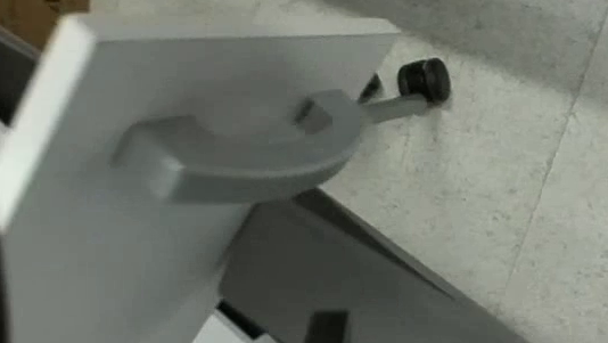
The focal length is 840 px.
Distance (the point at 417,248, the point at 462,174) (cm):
11.4
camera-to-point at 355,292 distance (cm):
37.7
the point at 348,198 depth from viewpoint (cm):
107.0
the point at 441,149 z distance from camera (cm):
100.8
